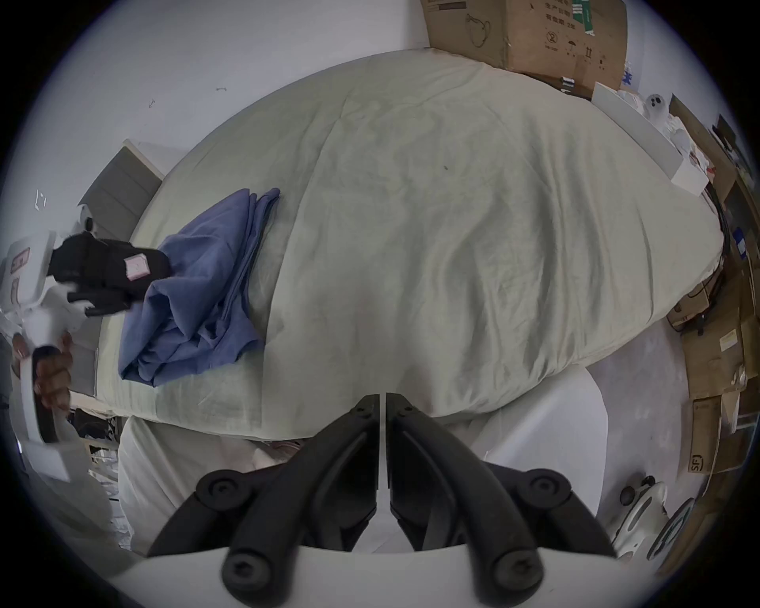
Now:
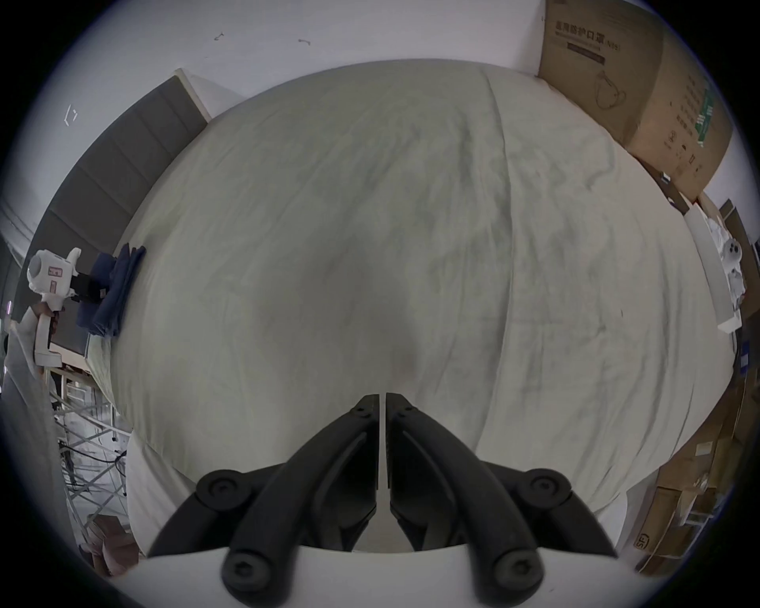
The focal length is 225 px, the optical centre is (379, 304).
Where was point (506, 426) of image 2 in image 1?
[299, 283]
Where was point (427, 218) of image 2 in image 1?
[267, 183]
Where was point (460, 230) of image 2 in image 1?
[284, 179]
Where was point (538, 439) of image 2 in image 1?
[334, 288]
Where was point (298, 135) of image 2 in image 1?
[213, 168]
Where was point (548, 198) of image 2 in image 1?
[364, 128]
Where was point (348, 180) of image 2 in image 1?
[232, 184]
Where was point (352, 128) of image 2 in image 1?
[243, 150]
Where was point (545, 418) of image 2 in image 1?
[338, 268]
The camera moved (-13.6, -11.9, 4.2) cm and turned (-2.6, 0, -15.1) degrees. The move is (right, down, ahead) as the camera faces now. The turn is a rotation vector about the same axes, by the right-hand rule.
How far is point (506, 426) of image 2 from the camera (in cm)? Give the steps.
Match in image 1: (299, 283)
Lens distortion: too large to triangulate
Depth by eye ~ 11.9 cm
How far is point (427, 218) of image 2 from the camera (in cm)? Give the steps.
Match in image 1: (267, 183)
Lens distortion: too large to triangulate
Depth by eye ~ 18.2 cm
